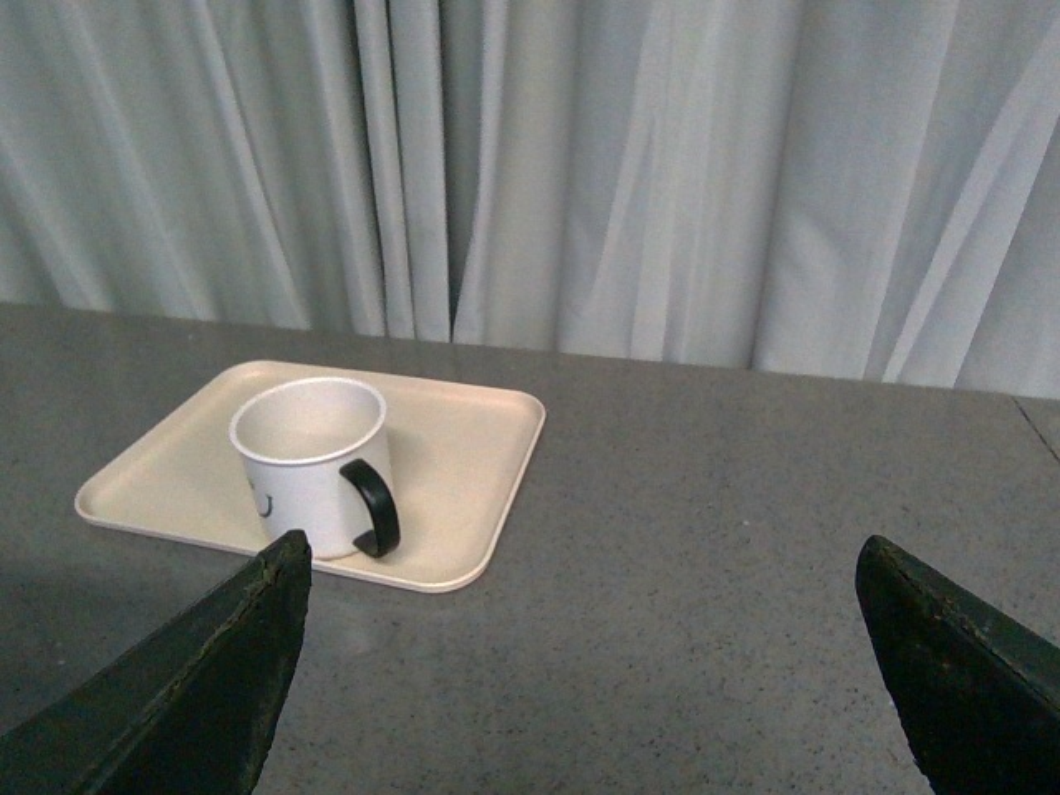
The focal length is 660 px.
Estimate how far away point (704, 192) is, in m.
0.559
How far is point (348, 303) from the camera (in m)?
0.703
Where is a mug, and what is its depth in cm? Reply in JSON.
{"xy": [315, 464], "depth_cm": 38.1}
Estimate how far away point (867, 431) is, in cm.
55.2
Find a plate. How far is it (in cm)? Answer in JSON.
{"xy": [472, 448], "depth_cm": 53.3}
